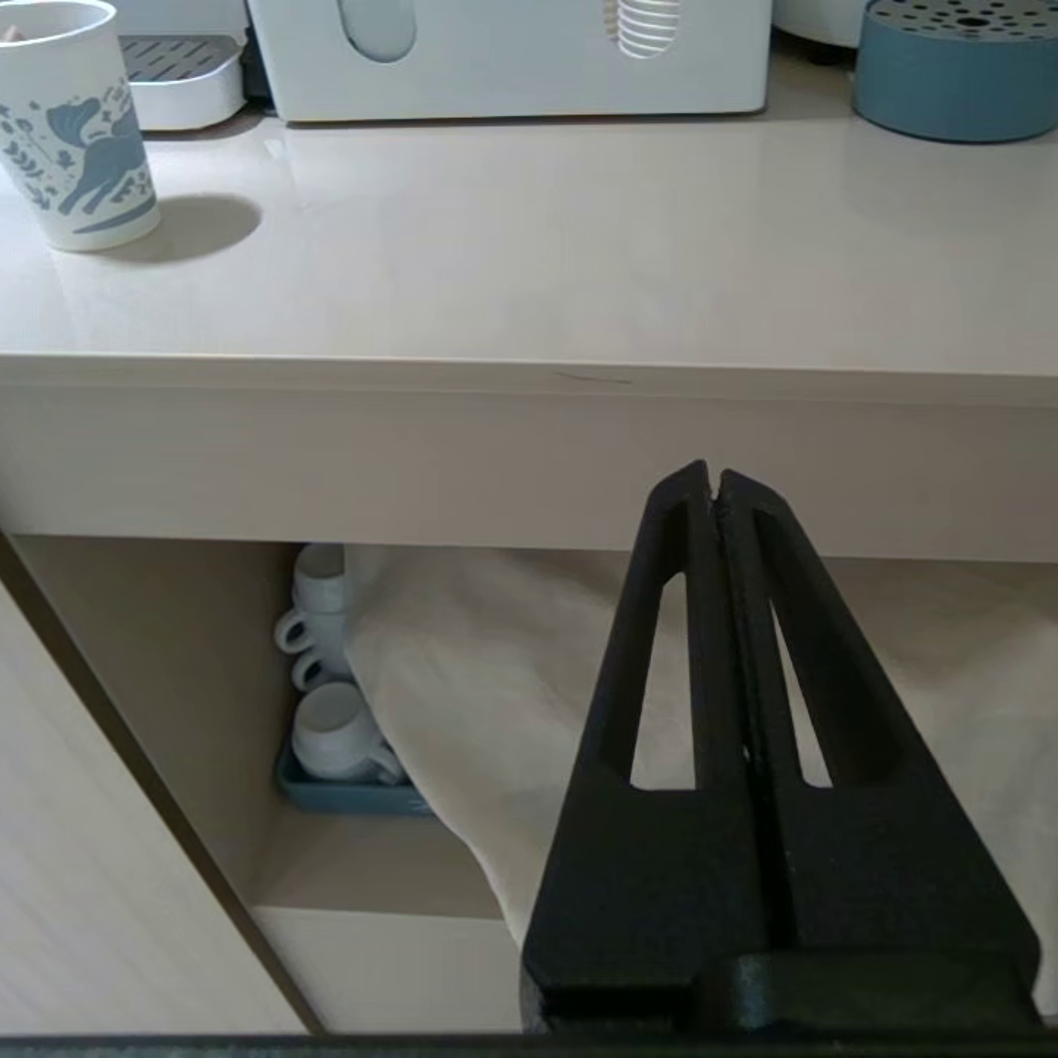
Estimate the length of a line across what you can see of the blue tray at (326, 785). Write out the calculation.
Real span ≈ 10.6 cm
Edges: (277, 766), (401, 815)
Span in the image = √((401 − 277)² + (815 − 766)²) = 133 px
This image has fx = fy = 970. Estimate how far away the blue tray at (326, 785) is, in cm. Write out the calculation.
Distance = focal length × real span ÷ span in the image = 970 × 10.6 ÷ 133 = 77.3 cm
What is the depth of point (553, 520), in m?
0.421
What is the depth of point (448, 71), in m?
0.527
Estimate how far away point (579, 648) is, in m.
0.689
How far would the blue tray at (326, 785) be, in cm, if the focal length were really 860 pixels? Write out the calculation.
Distance = focal length × real span ÷ span in the image = 860 × 10.6 ÷ 133 = 68.5 cm
